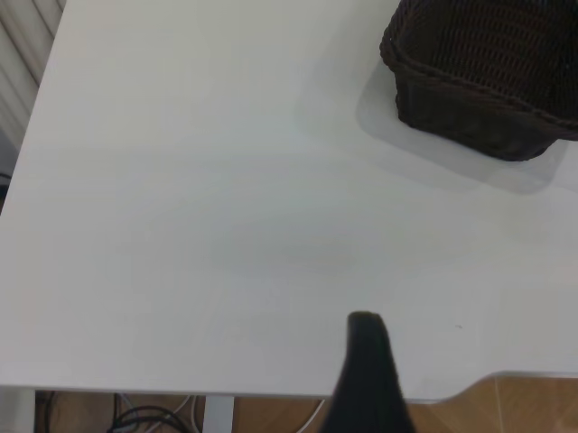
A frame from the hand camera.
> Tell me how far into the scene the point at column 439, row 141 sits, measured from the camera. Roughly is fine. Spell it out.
Fifty-six centimetres
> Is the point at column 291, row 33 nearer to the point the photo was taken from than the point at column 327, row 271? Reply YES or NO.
NO
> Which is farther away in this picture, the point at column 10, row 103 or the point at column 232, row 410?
The point at column 232, row 410
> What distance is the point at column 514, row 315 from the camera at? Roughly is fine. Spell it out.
Forty-eight centimetres
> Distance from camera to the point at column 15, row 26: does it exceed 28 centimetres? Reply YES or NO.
YES
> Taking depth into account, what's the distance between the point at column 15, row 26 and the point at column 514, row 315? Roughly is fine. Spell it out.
Sixty-one centimetres
